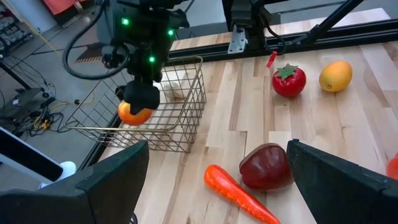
Wider than 9 cm? I mean the tomato seen at [289, 82]. True or false? -> false
Pick the nearer of the dark red apple seen at [266, 167] and the tomato seen at [289, 82]. -> dark red apple
